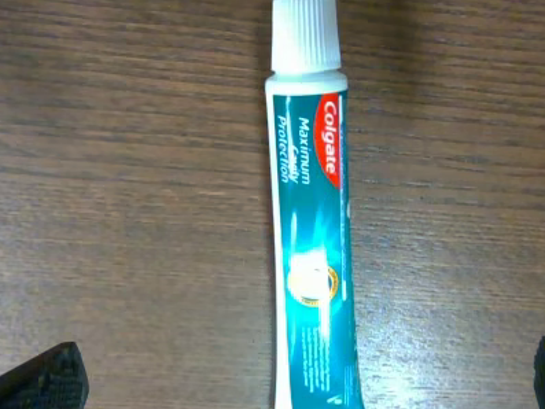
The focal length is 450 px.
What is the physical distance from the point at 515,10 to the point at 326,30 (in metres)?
0.06

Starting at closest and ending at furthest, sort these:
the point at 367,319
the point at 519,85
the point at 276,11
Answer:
the point at 276,11
the point at 519,85
the point at 367,319

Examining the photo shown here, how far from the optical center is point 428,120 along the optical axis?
13.5 centimetres

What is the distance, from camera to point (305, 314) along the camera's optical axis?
0.14 m

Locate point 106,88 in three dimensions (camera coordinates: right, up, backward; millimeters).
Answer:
(-49, 34, -135)

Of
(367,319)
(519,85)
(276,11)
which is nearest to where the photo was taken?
(276,11)

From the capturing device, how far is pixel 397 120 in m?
0.14

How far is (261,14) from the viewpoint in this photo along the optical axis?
127mm

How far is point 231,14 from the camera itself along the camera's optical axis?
0.419 ft

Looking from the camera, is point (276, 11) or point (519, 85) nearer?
point (276, 11)

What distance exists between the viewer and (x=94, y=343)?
0.16 metres

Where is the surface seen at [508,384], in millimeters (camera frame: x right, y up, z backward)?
(90, -69, -164)

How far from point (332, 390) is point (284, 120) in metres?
0.09

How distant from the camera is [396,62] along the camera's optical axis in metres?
0.13

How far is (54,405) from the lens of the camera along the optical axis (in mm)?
87

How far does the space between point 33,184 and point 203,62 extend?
0.07 meters

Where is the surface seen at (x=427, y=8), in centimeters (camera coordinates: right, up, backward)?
(4.5, 5.6, -12.5)

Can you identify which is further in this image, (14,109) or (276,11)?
(14,109)

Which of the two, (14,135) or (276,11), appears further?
(14,135)

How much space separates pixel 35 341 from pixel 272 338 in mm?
84

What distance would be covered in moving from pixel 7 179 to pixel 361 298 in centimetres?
12.1

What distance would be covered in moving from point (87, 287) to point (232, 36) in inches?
3.77

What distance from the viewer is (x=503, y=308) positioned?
6.05 inches
